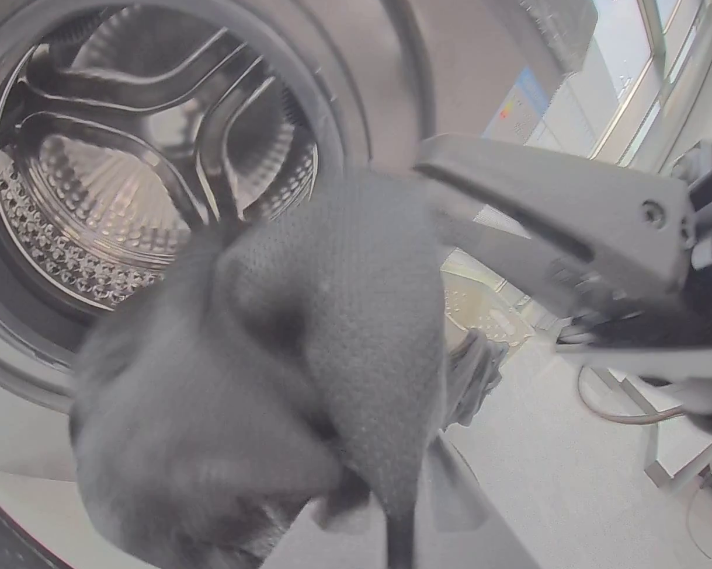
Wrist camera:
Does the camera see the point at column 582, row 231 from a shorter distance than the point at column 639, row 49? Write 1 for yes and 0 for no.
1
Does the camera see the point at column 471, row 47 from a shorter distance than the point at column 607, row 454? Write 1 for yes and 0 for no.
1
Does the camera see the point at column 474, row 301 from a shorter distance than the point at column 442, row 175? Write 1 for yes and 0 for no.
0
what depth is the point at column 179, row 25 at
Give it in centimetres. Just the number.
28.6
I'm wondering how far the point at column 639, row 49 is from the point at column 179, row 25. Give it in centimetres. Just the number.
227.5
